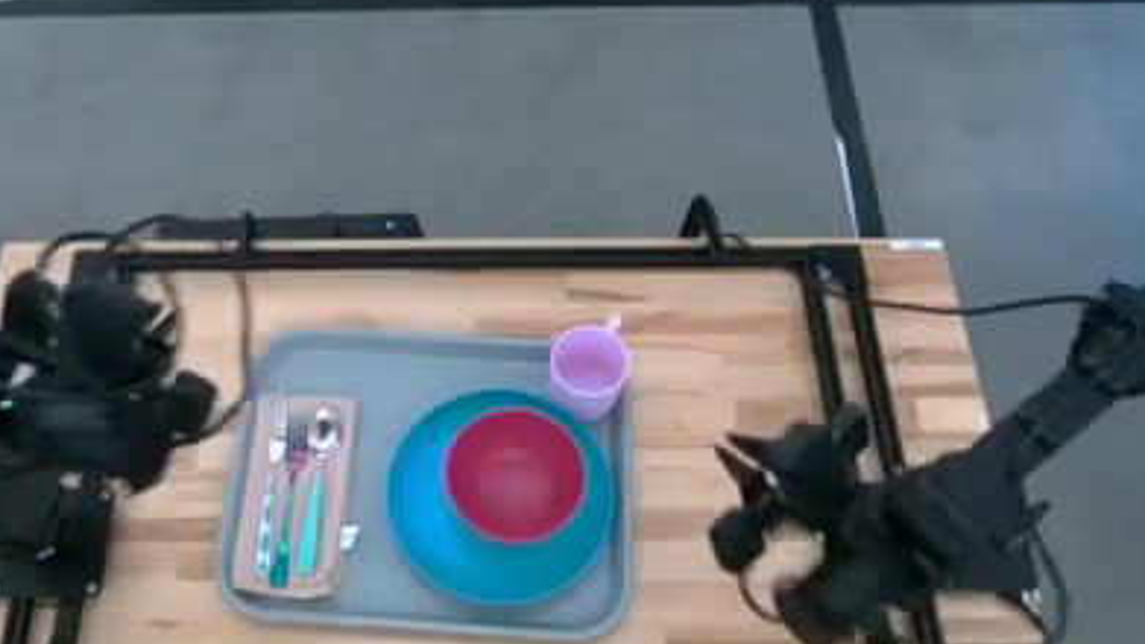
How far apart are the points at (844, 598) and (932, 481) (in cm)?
10.7
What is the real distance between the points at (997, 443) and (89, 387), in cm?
66.6
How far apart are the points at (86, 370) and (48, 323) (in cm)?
7.6
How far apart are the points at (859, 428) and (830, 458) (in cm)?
7.2
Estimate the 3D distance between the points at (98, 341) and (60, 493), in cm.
30.9
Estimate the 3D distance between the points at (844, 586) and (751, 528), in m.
0.10
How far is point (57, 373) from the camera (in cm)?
62.7
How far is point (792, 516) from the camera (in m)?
0.80
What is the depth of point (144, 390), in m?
0.73
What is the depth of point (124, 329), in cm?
67.3
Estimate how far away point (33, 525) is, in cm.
89.7
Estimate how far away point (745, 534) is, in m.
0.79
